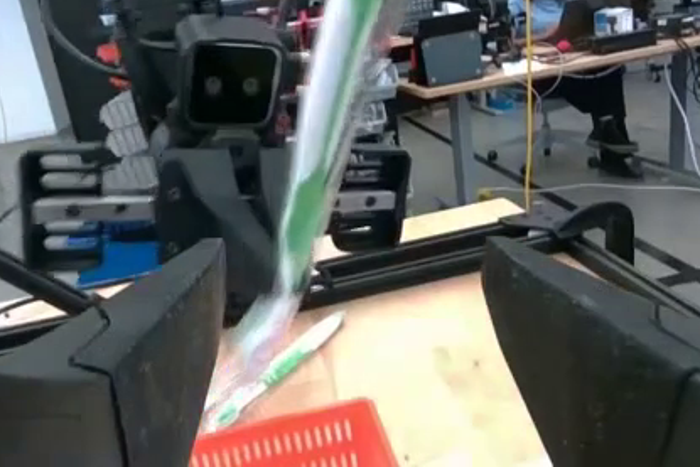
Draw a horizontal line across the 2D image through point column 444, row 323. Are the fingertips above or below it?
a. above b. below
a.
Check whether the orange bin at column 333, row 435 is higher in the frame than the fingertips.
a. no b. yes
a.
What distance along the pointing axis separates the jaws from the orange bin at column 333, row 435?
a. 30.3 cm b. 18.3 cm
b.
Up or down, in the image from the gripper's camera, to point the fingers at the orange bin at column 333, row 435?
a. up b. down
b.
